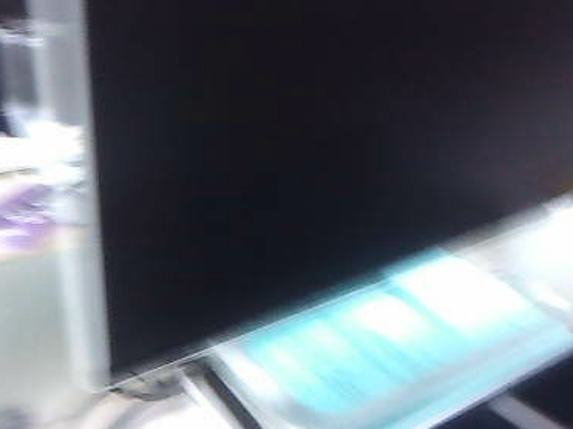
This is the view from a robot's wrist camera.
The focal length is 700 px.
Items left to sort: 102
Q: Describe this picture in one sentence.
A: A blurry, tilted close view shows a large black screen-like panel with a pale frame, with a shiny light-blue object below it and something purple at the left edge.
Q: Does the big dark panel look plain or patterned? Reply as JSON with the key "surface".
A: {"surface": "plain"}
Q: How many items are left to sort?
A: 102 items
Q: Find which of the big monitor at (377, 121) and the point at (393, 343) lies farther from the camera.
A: the point at (393, 343)
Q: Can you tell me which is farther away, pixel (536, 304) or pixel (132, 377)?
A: pixel (536, 304)
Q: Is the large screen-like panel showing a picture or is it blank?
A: Blank and dark
